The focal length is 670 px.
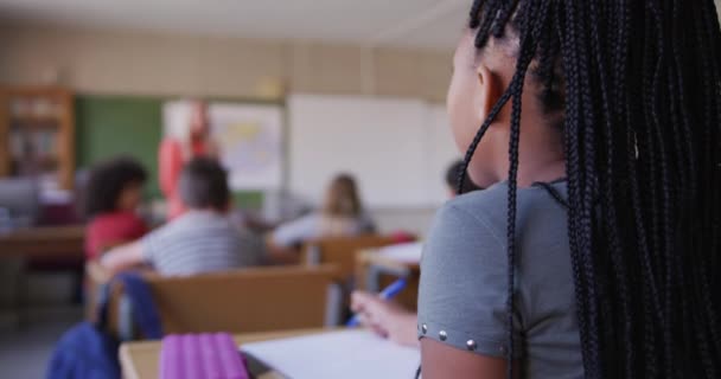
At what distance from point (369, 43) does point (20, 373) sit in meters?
5.00

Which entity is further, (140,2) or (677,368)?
(140,2)

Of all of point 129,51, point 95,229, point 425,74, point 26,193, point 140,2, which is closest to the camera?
point 95,229

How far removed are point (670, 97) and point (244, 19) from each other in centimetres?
588

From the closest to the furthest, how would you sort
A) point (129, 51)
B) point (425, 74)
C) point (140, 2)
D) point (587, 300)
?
point (587, 300), point (140, 2), point (129, 51), point (425, 74)

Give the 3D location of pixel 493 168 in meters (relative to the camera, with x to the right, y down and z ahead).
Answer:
(0.13, -0.02, 0.67)

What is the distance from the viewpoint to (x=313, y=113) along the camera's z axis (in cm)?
706

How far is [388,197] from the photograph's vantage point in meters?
7.46

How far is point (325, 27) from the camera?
6.50m

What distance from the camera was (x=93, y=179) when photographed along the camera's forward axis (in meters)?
3.15

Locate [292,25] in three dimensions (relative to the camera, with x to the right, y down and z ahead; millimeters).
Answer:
(-649, -1563, 6375)

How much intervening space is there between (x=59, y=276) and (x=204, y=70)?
2430 mm

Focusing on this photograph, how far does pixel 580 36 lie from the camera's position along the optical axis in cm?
57

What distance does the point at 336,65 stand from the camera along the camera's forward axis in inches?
286

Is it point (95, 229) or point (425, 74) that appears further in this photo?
point (425, 74)

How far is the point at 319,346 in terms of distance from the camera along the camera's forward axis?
86 cm

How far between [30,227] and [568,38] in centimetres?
476

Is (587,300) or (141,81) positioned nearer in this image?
(587,300)

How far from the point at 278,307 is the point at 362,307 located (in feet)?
2.94

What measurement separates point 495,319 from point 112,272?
64.5 inches

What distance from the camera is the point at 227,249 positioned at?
7.02ft

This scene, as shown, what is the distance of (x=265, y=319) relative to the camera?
1.79m

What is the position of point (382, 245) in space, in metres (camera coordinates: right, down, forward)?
(0.10, 0.27, 3.16)
